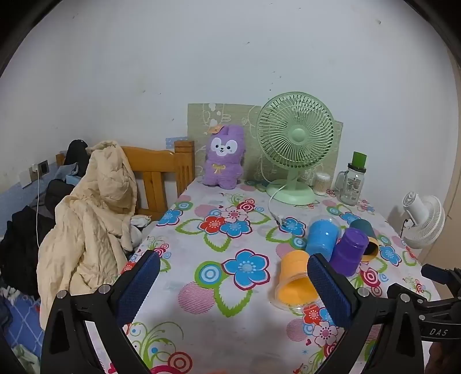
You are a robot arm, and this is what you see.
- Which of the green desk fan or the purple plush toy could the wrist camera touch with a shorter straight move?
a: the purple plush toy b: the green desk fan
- b
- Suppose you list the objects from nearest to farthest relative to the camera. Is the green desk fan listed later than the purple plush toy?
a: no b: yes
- a
